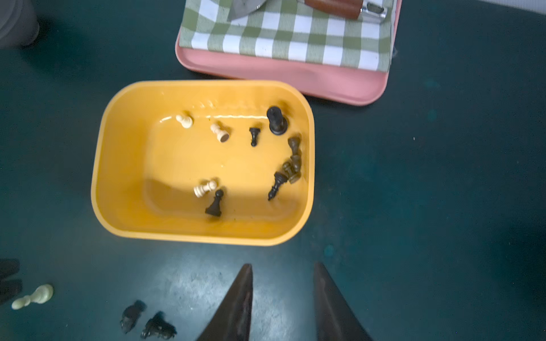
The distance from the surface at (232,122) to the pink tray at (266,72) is 8 centimeters.
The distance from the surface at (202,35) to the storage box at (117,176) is 22 centimeters.
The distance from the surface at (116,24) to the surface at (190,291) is 42 centimeters.
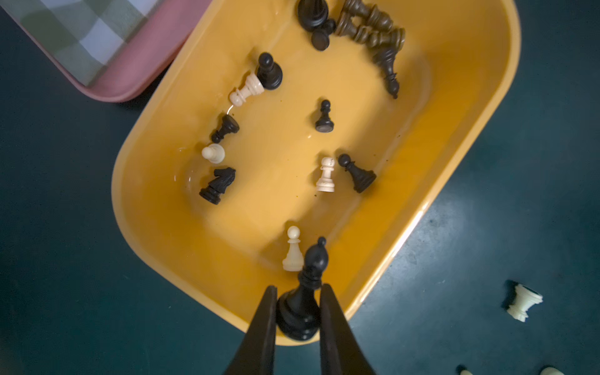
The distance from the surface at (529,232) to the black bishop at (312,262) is 24 centimeters.
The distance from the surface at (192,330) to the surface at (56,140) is 20 centimeters.
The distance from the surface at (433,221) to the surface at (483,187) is 5 centimeters.
